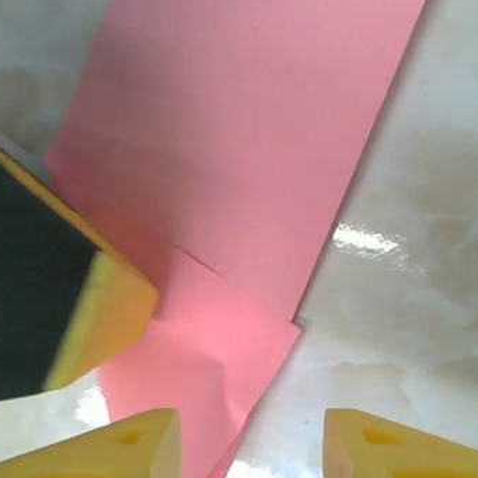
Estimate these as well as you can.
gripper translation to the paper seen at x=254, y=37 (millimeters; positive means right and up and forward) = +1, +53, +94
